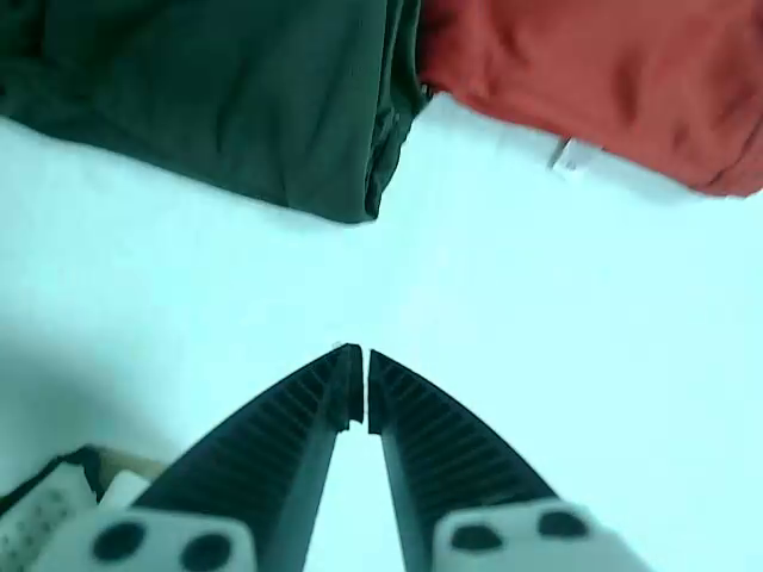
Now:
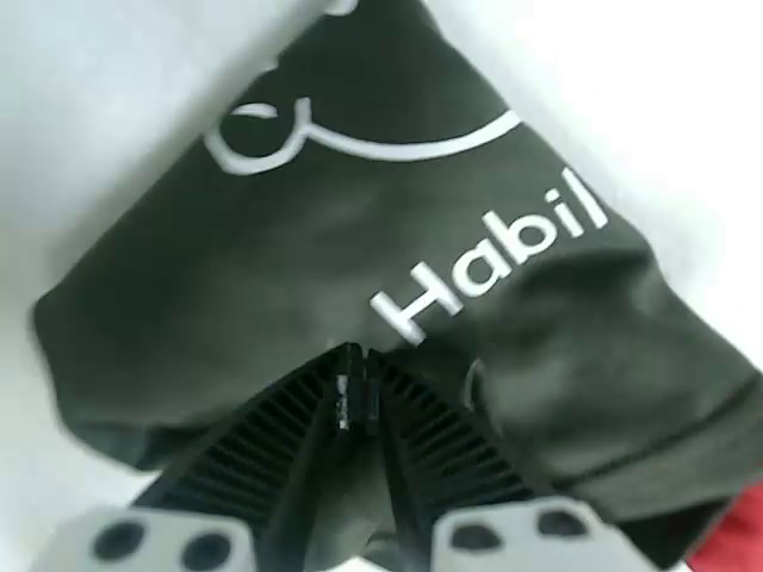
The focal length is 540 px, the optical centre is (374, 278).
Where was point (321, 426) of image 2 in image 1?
on the gripper
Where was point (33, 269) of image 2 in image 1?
out of view
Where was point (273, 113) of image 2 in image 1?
out of view
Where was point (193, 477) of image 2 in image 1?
on the gripper
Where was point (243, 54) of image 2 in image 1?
out of view
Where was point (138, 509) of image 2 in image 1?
on the gripper
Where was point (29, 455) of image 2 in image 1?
out of view
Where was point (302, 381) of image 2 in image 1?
on the gripper
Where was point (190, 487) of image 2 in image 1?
on the gripper
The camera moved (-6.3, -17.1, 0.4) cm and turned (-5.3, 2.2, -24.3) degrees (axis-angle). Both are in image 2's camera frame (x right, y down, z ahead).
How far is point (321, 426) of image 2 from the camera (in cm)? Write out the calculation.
In image 1: it moves with the camera, so can't triangulate
Estimated depth ≈ 10.5 cm
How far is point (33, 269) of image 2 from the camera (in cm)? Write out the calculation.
In image 1: out of view, so can't triangulate
Estimated depth ≈ 16.9 cm
